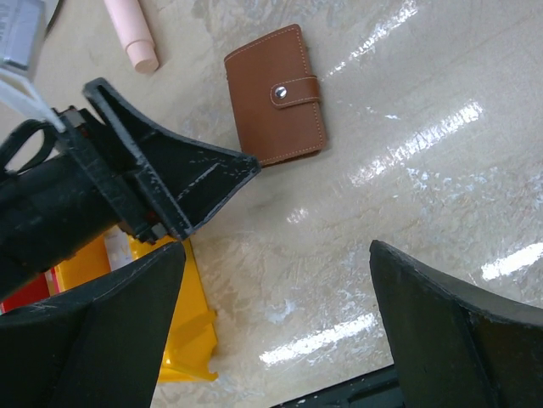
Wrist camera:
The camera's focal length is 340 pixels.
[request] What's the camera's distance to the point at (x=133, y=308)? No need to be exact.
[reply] 99 mm
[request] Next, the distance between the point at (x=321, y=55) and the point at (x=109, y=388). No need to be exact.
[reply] 272 mm
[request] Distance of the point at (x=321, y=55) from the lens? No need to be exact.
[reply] 278 mm
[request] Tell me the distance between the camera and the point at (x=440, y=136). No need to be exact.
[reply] 246 mm
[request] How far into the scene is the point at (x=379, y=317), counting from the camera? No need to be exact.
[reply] 277 mm
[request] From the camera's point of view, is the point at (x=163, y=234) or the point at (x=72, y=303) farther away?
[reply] The point at (x=163, y=234)
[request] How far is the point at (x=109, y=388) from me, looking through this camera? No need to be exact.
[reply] 85 mm
